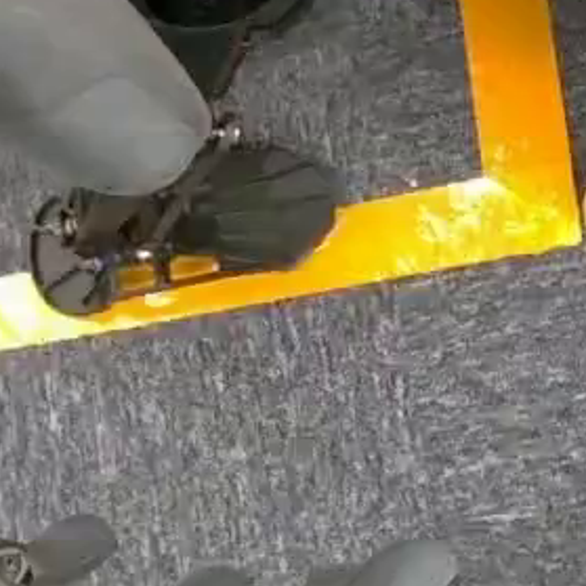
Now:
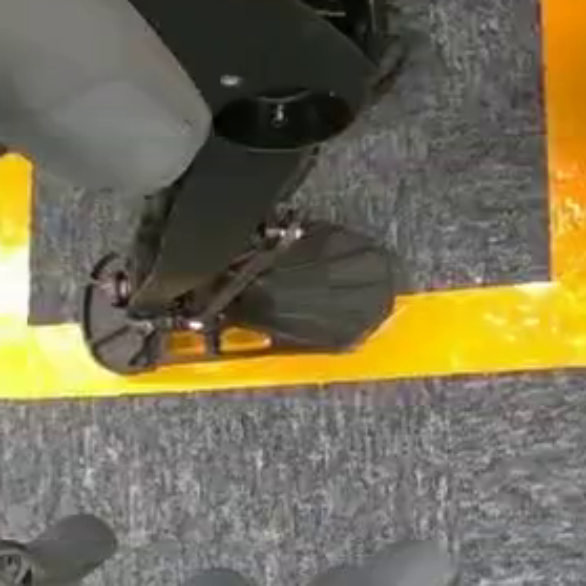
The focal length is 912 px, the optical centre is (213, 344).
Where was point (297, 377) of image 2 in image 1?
[248, 298]
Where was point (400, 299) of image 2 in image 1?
[340, 210]
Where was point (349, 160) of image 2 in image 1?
[277, 81]
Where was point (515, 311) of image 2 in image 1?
[451, 210]
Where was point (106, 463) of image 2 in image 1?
[69, 405]
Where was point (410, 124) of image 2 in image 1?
[333, 40]
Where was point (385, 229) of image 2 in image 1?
[319, 145]
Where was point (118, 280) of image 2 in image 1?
[62, 219]
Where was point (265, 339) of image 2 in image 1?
[214, 264]
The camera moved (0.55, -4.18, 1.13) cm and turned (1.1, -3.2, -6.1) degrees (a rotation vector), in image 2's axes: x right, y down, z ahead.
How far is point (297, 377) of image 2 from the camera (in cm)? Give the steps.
Same point in image 1: (248, 298)
Lens distortion: small
Without the rotation = (248, 298) rotated by (-1.1, 3.2, 6.1) degrees = (303, 322)
Parallax in y = 322 - 377 = -55 px
Pixels from centre = 322 - 344 = -22 px
Depth = (focal length × move down - pixels from centre × move ahead) / parallax = (912 × (-4.18) - (-22) × 1.13) / (-55) = (-3812.16 - (-24.86)) / (-55) = -3787.3 / (-55) = 68.9 cm
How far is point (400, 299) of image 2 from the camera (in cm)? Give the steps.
Same point in image 1: (340, 210)
Lens distortion: small
Without the rotation = (340, 210) rotated by (-1.1, 3.2, 6.1) degrees = (405, 244)
Parallax in y = 244 - 299 = -55 px
Pixels from centre = 244 - 344 = -100 px
Depth = (focal length × move down - pixels from centre × move ahead) / parallax = (912 × (-4.18) - (-100) × 1.13) / (-55) = (-3812.16 - (-113)) / (-55) = -3699.16 / (-55) = 67.3 cm
